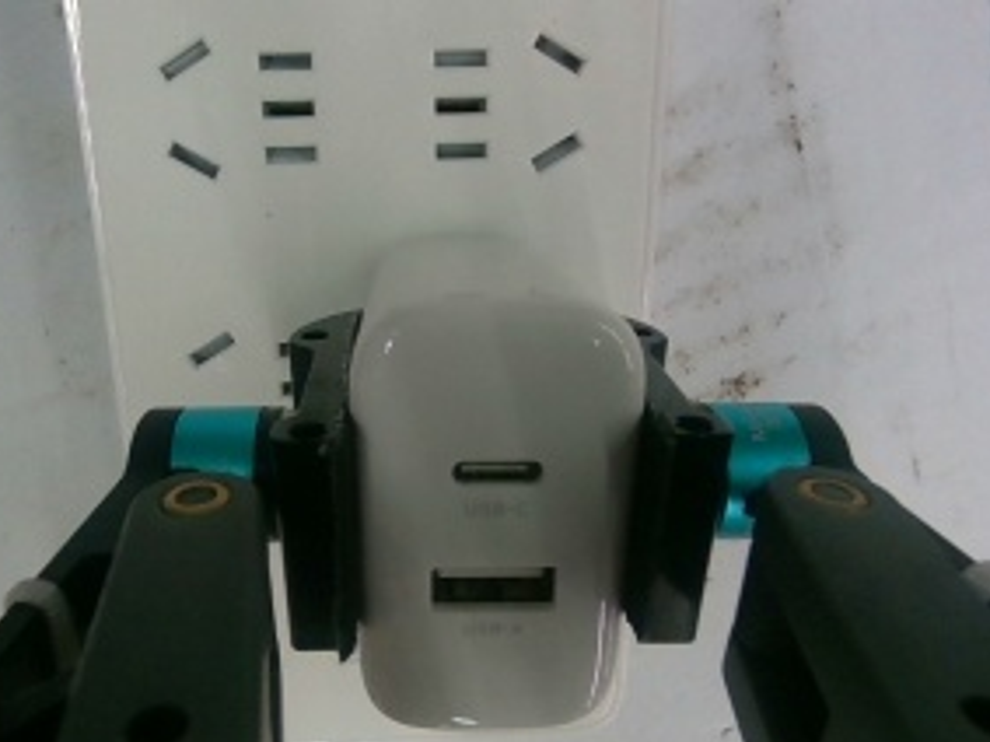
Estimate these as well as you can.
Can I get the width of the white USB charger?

around 0.031 m

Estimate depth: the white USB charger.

around 0.090 m

